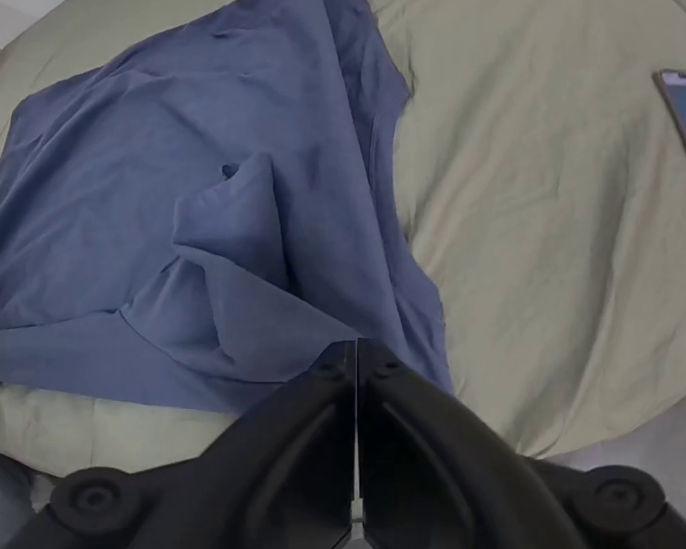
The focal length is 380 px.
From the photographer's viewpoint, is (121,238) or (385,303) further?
(121,238)

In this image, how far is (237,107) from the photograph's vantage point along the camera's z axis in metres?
0.311

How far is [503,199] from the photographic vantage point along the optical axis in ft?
0.775

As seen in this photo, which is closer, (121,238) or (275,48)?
(121,238)

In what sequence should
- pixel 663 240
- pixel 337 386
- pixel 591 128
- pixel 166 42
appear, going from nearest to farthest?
pixel 337 386
pixel 663 240
pixel 591 128
pixel 166 42

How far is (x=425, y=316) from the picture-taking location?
0.220 meters

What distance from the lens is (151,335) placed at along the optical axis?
246 millimetres

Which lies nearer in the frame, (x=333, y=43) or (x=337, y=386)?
(x=337, y=386)

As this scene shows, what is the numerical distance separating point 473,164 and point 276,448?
23.7 centimetres

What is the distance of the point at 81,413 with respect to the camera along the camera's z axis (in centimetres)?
25.0

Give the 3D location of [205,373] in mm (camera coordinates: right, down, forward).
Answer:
(-86, 65, 226)

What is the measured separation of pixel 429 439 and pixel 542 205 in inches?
8.31

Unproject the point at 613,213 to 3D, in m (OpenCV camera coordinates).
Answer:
(0.186, -0.032, 0.213)

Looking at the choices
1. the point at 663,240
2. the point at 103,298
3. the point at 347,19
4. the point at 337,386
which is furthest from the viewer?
the point at 347,19

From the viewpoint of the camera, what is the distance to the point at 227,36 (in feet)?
1.193

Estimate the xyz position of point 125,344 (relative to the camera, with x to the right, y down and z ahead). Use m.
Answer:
(-0.161, 0.059, 0.252)

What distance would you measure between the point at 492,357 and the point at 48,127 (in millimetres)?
573

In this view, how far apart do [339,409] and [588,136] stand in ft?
0.903

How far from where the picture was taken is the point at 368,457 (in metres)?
0.096

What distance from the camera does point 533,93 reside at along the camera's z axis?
0.258 m

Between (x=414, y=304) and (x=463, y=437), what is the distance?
0.504 ft

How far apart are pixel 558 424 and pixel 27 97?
0.817 m

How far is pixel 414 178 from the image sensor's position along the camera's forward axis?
10.10 inches
